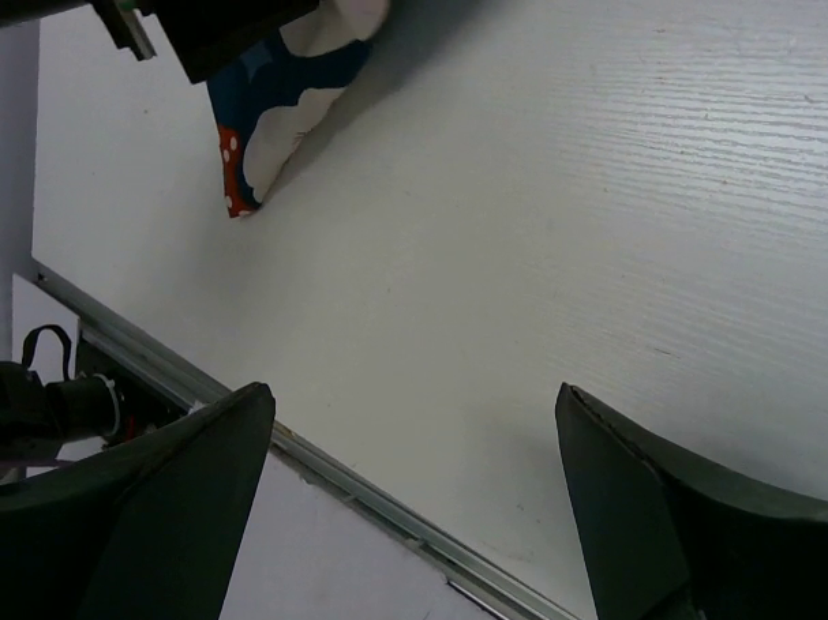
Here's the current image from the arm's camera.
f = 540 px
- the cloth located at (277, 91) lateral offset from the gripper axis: Left by 101mm
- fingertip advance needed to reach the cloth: 264mm
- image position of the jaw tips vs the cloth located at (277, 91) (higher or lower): Lower
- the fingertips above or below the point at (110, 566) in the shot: Above
